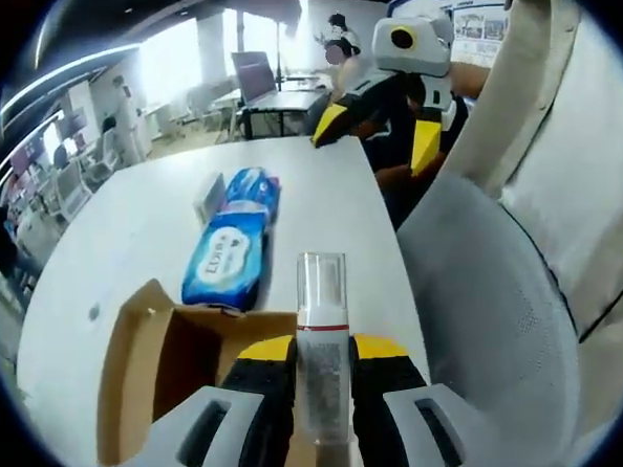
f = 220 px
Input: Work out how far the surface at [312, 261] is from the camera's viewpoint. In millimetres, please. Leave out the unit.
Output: 118
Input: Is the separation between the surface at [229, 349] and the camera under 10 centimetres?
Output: Nope.
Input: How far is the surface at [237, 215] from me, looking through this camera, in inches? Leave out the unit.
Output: 14.9
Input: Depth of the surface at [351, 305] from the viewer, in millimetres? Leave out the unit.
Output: 292
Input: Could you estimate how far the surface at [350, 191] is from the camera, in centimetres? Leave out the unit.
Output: 48.6
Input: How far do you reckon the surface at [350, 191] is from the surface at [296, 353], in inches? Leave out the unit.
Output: 16.7
